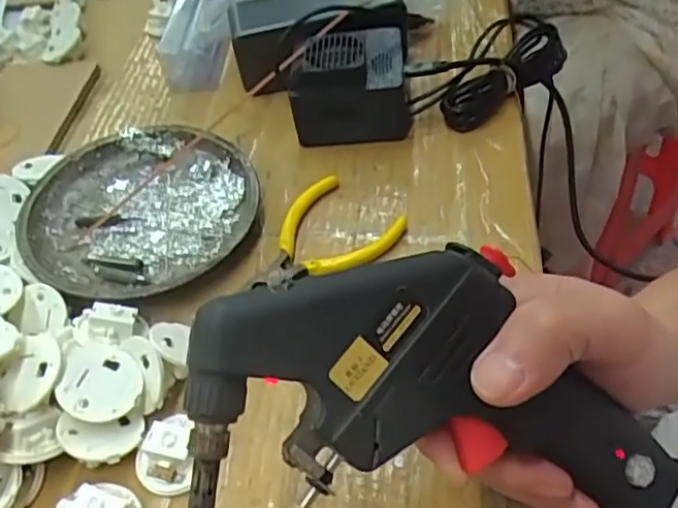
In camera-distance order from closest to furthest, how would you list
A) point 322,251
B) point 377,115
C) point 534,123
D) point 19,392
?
point 19,392 → point 322,251 → point 377,115 → point 534,123

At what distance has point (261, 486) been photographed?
288mm

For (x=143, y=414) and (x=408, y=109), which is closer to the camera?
(x=143, y=414)

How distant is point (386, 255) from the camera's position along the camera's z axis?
36.6 cm

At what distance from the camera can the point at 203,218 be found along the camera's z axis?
39.8 cm

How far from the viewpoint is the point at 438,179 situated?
409 millimetres

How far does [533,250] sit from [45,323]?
280 mm

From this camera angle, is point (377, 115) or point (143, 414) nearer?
point (143, 414)

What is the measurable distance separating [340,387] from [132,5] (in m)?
0.535

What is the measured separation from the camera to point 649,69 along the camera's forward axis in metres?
0.754

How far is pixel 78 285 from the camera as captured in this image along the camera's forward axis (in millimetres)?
366

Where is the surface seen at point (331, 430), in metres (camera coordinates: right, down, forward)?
(-0.002, 0.057, 0.201)

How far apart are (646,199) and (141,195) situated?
114.4 cm

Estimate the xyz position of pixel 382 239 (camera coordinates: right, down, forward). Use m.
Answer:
(0.026, -0.009, 0.370)

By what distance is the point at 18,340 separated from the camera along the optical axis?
29.8 centimetres

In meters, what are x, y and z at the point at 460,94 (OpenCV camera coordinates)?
(0.084, -0.110, 0.428)

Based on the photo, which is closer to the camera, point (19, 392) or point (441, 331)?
point (441, 331)

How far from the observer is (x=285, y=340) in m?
0.200

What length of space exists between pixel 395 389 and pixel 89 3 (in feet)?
1.778

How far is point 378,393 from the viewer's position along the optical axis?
206 millimetres

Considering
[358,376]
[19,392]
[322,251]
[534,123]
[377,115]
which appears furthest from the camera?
[534,123]

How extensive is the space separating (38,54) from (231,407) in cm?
45.2

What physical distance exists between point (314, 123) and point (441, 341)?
240mm
